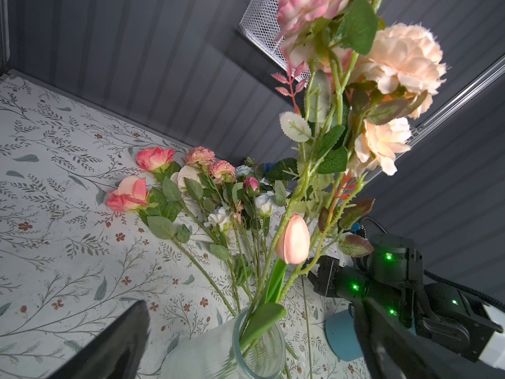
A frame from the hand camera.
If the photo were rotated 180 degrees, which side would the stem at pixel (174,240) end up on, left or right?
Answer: right
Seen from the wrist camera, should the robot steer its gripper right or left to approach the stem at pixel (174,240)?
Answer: left
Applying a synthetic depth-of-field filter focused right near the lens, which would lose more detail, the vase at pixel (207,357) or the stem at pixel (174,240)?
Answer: the stem
